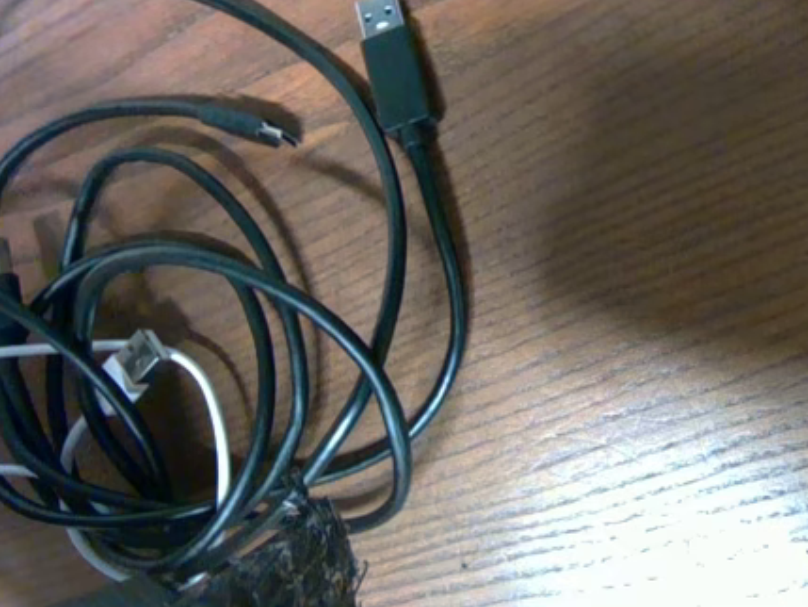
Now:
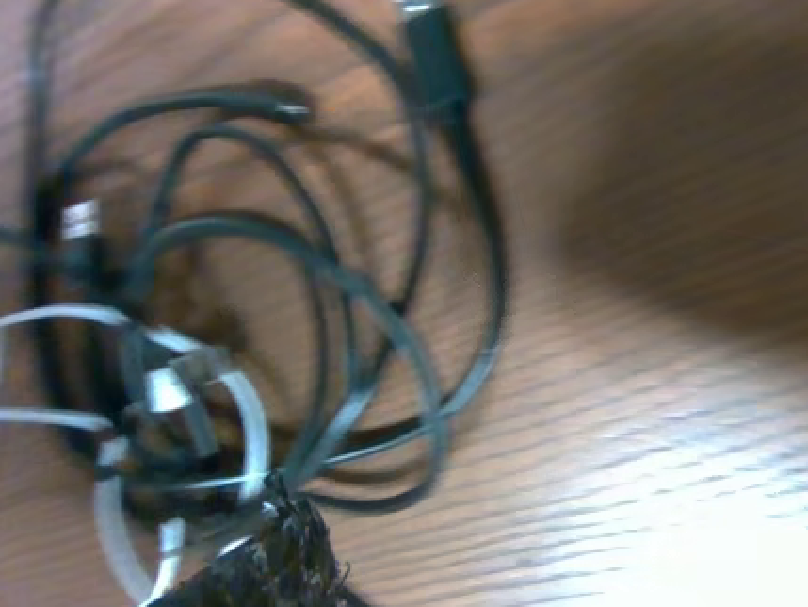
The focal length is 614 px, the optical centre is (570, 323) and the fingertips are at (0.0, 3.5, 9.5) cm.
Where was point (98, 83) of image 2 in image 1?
[22, 101]
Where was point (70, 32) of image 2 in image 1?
out of view
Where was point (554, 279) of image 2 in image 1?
[515, 299]
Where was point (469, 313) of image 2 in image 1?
[435, 344]
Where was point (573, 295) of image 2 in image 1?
[536, 311]
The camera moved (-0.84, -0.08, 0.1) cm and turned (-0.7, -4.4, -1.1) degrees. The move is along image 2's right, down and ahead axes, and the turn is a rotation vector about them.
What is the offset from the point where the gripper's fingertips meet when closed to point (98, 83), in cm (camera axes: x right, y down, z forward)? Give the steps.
Match in image 1: (22, 101)
Lens distortion: too large to triangulate
Depth by eye: about 21.3 cm
Right of the camera: about -16.6 cm
Down from the camera: about -8.4 cm
Offset = (right, down, depth) - fingertips = (-16.6, -8.4, 21.3) - (0.0, 3.5, 9.5) = (-16.6, -11.9, 11.8) cm
Is that point where the fingertips would close? no
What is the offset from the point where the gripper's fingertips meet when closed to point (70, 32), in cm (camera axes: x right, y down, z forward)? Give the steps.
Match in image 1: out of view, so can't triangulate
Depth by eye: about 21.6 cm
Right of the camera: about -17.8 cm
Down from the camera: about -10.4 cm
Offset = (right, down, depth) - fingertips = (-17.8, -10.4, 21.6) - (0.0, 3.5, 9.5) = (-17.8, -13.9, 12.1) cm
Is that point where the fingertips would close? no
